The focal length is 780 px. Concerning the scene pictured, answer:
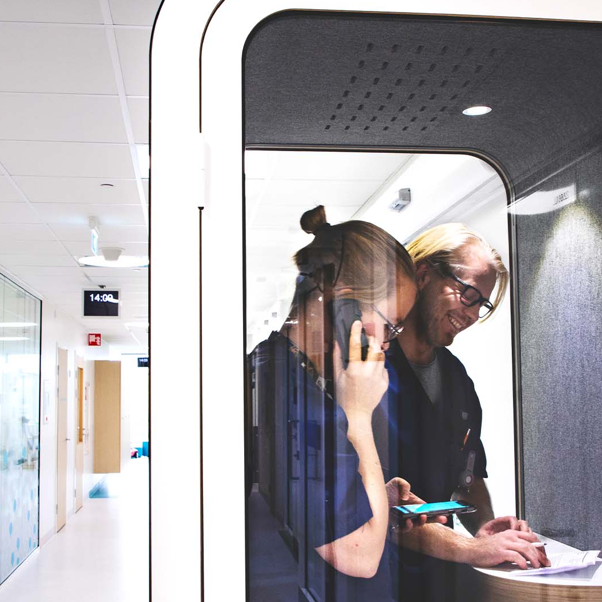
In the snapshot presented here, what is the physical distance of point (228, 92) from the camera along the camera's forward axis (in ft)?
4.03

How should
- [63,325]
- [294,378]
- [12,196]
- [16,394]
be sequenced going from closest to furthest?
[294,378] < [12,196] < [16,394] < [63,325]

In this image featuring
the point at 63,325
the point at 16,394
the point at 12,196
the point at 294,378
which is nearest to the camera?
the point at 294,378

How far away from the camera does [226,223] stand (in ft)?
3.95

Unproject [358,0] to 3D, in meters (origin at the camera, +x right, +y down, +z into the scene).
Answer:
(0.09, -0.48, 1.25)

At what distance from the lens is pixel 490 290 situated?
4.22 feet

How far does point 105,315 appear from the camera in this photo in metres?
8.25

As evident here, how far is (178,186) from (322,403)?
1.32 feet

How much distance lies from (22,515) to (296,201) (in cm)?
770

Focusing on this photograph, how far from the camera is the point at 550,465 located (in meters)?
1.27

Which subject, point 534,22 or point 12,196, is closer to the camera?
point 534,22

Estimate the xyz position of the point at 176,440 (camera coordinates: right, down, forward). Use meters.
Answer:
(-0.18, 0.21, 1.16)

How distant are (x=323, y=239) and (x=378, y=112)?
0.24m

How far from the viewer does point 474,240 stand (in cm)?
128

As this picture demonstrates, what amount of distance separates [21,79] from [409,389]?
232cm

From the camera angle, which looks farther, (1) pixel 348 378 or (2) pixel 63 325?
(2) pixel 63 325

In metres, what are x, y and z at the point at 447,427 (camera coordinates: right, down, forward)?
(0.24, 0.21, 1.25)

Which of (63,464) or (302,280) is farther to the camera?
(63,464)

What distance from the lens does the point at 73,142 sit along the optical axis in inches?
145

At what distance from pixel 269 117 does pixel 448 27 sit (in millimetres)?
329

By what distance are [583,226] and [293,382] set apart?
551 mm

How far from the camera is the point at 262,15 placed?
1248 mm

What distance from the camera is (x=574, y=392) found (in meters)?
1.27
